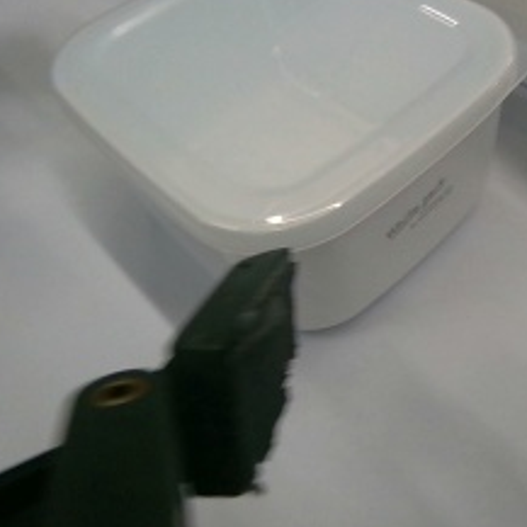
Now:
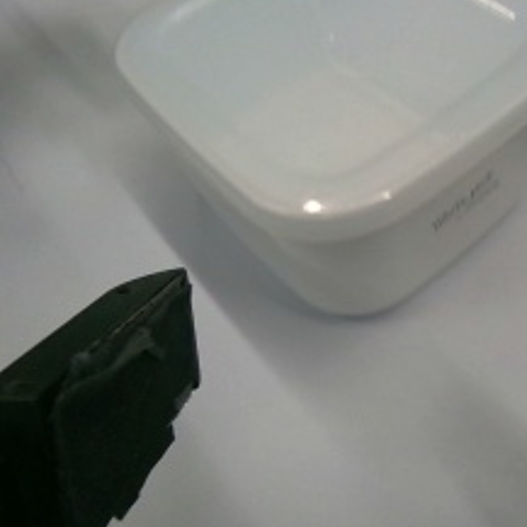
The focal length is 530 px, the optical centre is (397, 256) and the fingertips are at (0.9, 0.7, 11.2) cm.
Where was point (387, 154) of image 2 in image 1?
[336, 163]
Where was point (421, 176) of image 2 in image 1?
[371, 184]
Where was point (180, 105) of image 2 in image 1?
[121, 123]
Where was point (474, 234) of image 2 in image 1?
[431, 241]
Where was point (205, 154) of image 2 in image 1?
[147, 172]
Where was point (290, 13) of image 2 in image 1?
[237, 26]
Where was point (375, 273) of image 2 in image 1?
[331, 285]
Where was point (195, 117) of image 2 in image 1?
[136, 135]
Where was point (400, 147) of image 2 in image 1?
[350, 156]
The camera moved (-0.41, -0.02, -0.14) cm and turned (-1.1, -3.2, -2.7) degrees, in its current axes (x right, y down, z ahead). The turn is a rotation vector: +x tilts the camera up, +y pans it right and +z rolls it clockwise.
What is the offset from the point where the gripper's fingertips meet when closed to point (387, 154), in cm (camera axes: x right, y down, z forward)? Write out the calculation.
Same point in image 1: (336, 163)
Lens distortion: small
With the camera's turn undone = (336, 163) rotated by (1.1, 3.2, 2.7) degrees = (370, 151)
Parallax in x = 370 - 387 = -17 px
Pixels from centre = 370 - 397 = -27 px
Depth = (focal length * move right - pixels from centre * move ahead) / parallax = (530 * (-0.41) - (-27) * (-0.14)) / (-17) = (-217.3 - 3.78) / (-17) = -221.08 / (-17) = 13.0 cm
Right of the camera = (x - centre x) * depth / focal length = (387 - 397) * 13.0 / 530 = -0.2 cm
Down from the camera = (y - centre y) * depth / focal length = (154 - 256) * 13.0 / 530 = -2.5 cm
Offset = (right, down, depth) - fingertips = (-0.2, -2.5, 13.0) - (0.9, 0.7, 11.2) = (-1.1, -3.2, 1.8) cm
Between the fingers? no
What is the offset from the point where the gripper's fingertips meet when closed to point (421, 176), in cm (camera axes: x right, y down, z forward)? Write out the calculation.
Same point in image 1: (371, 184)
Lens distortion: small
With the camera's turn undone = (371, 184) rotated by (1.1, 3.2, 2.7) degrees = (404, 173)
Parallax in x = 404 - 421 = -17 px
Pixels from centre = 404 - 397 = 7 px
Depth = (focal length * move right - pixels from centre * move ahead) / parallax = (530 * (-0.41) - 7 * (-0.14)) / (-17) = (-217.3 - (-0.98)) / (-17) = -216.32 / (-17) = 12.7 cm
Right of the camera = (x - centre x) * depth / focal length = (421 - 397) * 12.7 / 530 = 0.6 cm
Down from the camera = (y - centre y) * depth / focal length = (176 - 256) * 12.7 / 530 = -1.9 cm
Offset = (right, down, depth) - fingertips = (0.6, -1.9, 12.7) - (0.9, 0.7, 11.2) = (-0.3, -2.6, 1.5) cm
Between the fingers? no
